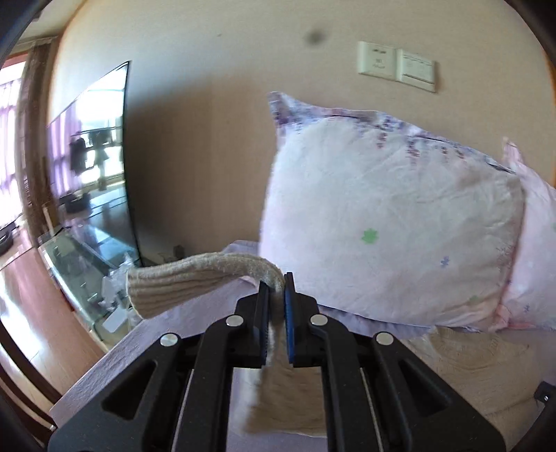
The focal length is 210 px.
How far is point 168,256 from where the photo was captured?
70.3cm

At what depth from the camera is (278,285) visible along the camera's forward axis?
10.7 cm

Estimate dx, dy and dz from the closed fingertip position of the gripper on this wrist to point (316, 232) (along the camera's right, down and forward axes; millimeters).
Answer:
(60, -28, 192)

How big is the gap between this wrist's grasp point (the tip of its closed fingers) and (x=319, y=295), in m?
0.228

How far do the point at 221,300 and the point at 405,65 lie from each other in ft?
1.968

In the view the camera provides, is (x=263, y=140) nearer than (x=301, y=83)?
No

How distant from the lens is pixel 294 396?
20.0 cm

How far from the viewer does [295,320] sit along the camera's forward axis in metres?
0.076

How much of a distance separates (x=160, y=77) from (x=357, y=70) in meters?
0.597

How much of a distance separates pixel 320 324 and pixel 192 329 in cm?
28.5

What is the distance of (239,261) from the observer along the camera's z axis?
11.4cm

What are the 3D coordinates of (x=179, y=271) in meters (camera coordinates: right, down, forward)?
(-0.056, 0.025, 0.112)

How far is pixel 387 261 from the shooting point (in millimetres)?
281

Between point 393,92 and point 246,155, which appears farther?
point 246,155

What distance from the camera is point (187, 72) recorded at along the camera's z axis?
0.465 m

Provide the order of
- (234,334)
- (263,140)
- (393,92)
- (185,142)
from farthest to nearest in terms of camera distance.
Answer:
(185,142) > (263,140) > (393,92) > (234,334)

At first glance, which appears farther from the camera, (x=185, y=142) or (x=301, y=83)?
(x=185, y=142)

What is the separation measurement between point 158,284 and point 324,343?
98 millimetres

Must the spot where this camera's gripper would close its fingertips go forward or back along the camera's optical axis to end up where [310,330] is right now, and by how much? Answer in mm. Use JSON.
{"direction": "back", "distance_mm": 59}

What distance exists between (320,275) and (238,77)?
493 millimetres

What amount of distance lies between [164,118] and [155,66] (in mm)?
218

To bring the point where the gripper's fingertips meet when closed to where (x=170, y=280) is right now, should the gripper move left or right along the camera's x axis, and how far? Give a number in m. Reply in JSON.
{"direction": "left", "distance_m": 0.062}

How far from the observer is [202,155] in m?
0.551

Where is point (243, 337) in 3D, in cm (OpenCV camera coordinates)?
(-1.3, 4.1, 7.2)

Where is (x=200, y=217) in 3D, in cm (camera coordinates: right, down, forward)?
(-23.7, -2.9, 63.2)

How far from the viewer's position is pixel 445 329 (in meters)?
0.270

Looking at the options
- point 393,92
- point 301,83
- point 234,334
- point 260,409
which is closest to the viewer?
point 234,334
